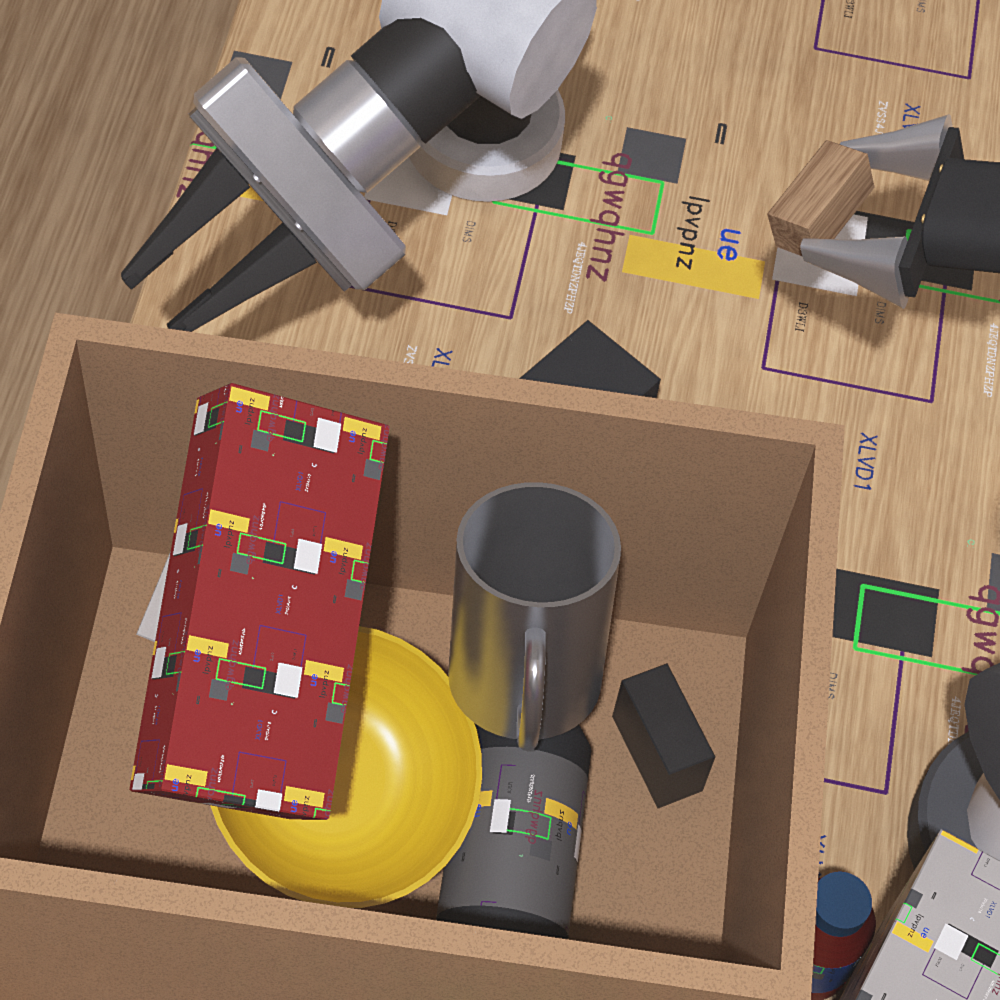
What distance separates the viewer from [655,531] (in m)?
1.219

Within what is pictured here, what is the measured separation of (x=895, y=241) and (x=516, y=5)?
0.226 metres

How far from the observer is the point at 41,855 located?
48.01 inches

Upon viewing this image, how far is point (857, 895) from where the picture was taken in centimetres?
114.1

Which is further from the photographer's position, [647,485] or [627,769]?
[627,769]

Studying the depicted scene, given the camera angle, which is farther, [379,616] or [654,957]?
[379,616]

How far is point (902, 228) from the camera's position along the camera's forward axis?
1.472 meters

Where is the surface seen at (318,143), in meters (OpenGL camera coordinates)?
(-0.094, 0.185, -1.171)

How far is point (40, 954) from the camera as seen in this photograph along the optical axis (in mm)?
1058

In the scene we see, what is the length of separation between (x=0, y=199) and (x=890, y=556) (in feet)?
3.980

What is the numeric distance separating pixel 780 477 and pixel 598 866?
0.801 ft

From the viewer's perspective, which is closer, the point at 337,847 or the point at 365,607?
the point at 337,847

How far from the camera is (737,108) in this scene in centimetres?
151.3

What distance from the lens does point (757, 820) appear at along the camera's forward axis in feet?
3.746

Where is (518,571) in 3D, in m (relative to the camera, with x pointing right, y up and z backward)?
(0.009, -0.037, -1.160)

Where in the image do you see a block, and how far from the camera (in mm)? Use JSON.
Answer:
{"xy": [821, 197], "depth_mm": 1168}

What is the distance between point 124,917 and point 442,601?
0.364m

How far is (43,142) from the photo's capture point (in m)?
2.296
